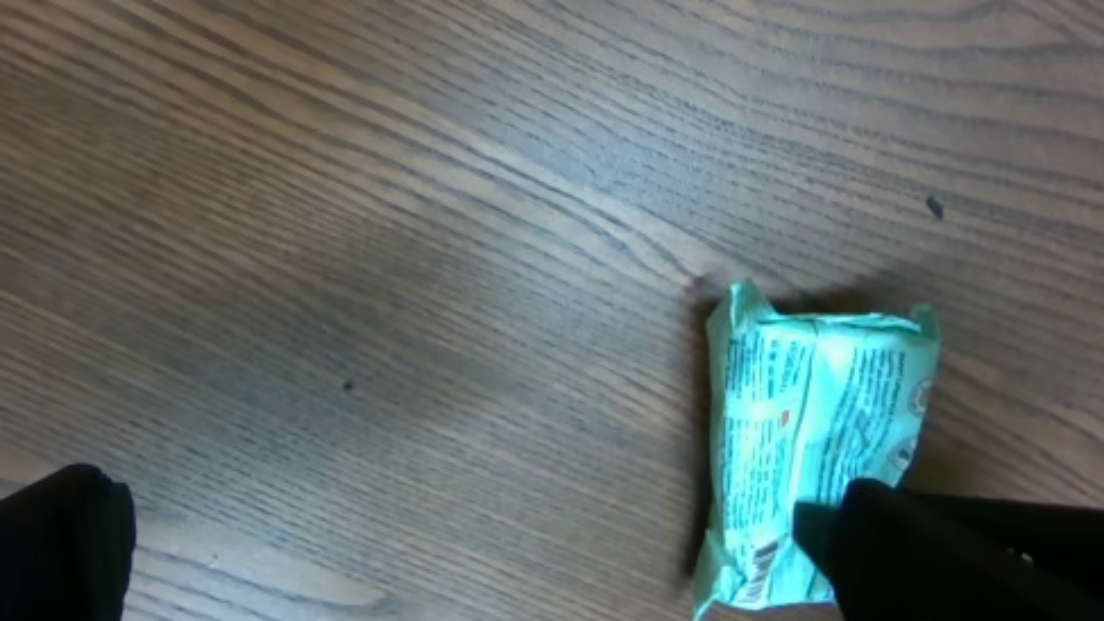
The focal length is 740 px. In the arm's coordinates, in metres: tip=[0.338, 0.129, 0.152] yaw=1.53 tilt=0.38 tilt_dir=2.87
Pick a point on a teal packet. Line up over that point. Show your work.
Teal packet: at (821, 384)
Where the gripper would land: (428, 308)
Error right in the image ≈ 0.126 m
Error up in the image ≈ -0.020 m
Image right, in the arm's axes = (cos(yaw), sin(yaw)) = (cos(1.53), sin(1.53)) = (0.041, 0.999)
Image up, in the arm's axes = (-sin(yaw), cos(yaw)) = (-0.999, 0.041)
Move = error right × image right + error up × image up = 0.126 × (0.041, 0.999) + (-0.020) × (-0.999, 0.041) = (0.025, 0.125) m
Target = tip + move = (0.338, 0.129) + (0.025, 0.125) = (0.363, 0.254) m
Length of the move = √(0.025² + 0.125²) = 0.127 m
Lined up before moving (within 0.02 m)? 0.127 ≥ 0.02, so no
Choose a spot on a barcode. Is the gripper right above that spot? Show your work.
Barcode: at (767, 554)
Where the gripper would land: (428, 308)
Error right in the image ≈ 0.114 m
Error up in the image ≈ -0.081 m
Image right, in the arm's axes = (cos(yaw), sin(yaw)) = (cos(1.53), sin(1.53)) = (0.041, 0.999)
Image up, in the arm's axes = (-sin(yaw), cos(yaw)) = (-0.999, 0.041)
Move = error right × image right + error up × image up = 0.114 × (0.041, 0.999) + (-0.081) × (-0.999, 0.041) = (0.086, 0.111) m
Target = tip + move = (0.338, 0.129) + (0.086, 0.111) = (0.424, 0.240) m
Length of the move = √(0.086² + 0.111²) = 0.140 m
Lined up (within 0.02 m)? 0.140 ≥ 0.02, so no
